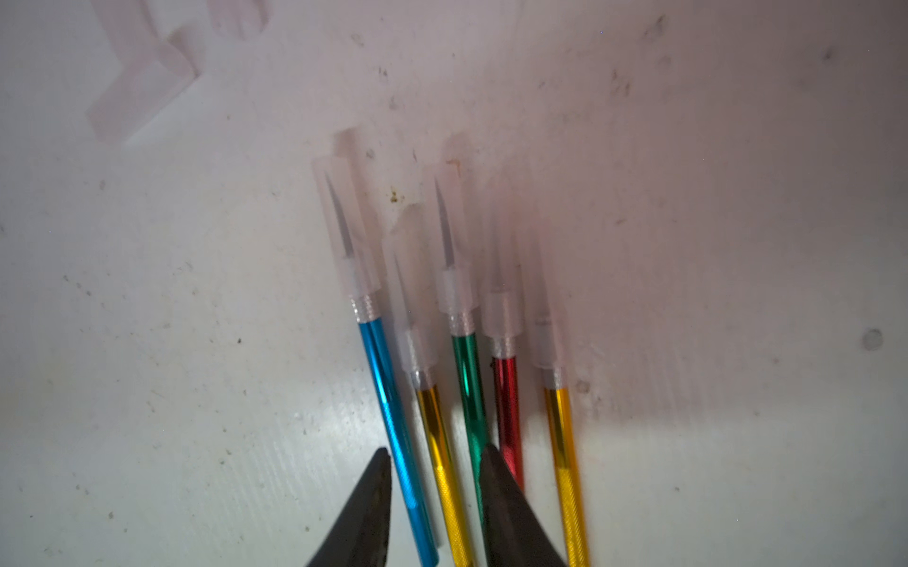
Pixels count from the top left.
How much approach distance remains between the fingertips and the whitish protective cap seen at [354, 262]?
(A) 6.6 centimetres
(B) 11.2 centimetres
(C) 18.9 centimetres
(D) 3.9 centimetres

D

How far off is the translucent protective cap seen at [502, 320] from the fingertips in each gripper direction?
(A) right 2.0 centimetres, down 3.3 centimetres, forward 2.3 centimetres
(B) right 2.0 centimetres, up 3.3 centimetres, forward 2.3 centimetres

B

In order to align with the whitish protective cap seen at [354, 262], should the arm translate left or right?
(A) left
(B) right

A

What is the vertical displacement of the whitish protective cap seen at [354, 262] from the gripper axis in the end effector's frame?
(A) up 4.4 centimetres
(B) down 4.4 centimetres

A

